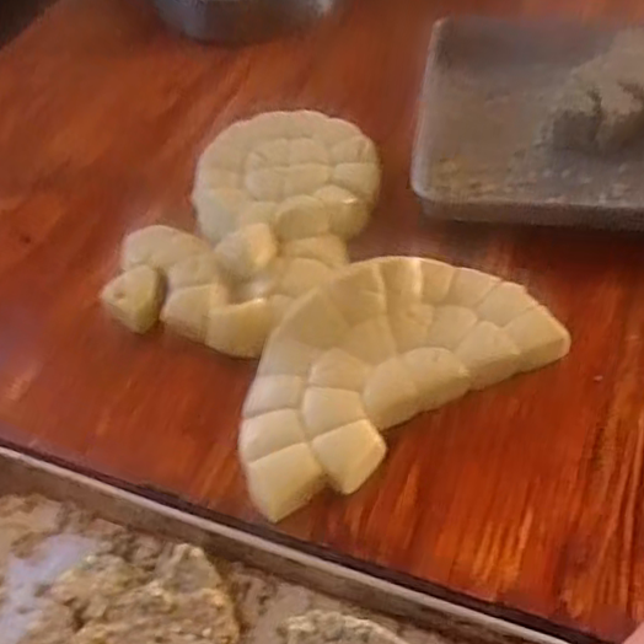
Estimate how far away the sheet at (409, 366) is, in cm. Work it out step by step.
Edge pixels: (249, 498), (544, 307)
Actual size ~ 33.7 cm
Apparent size = sqrt((544 - 249)**2 + (498 - 307)**2) = 351 px
Focal length ~ 770 px
Depth = focal length * actual size / apparent size = 770 * 33.7 / 351 = 73.9 cm
